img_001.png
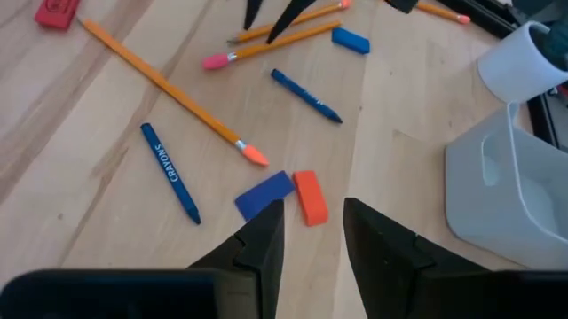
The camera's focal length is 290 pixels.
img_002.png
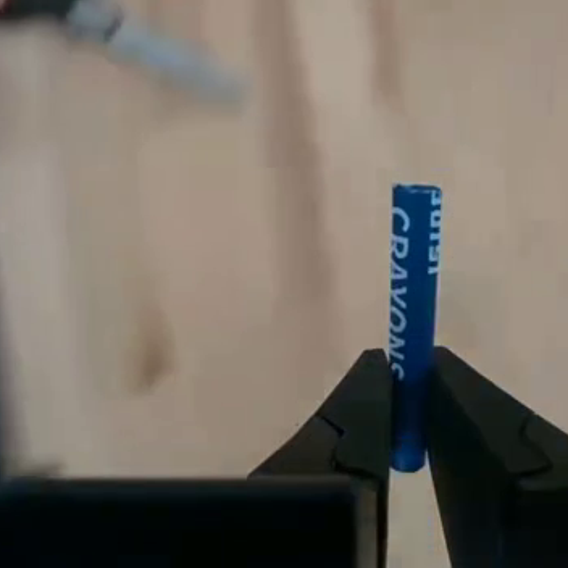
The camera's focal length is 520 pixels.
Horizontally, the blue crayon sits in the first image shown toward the left.
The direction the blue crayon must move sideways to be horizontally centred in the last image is left.
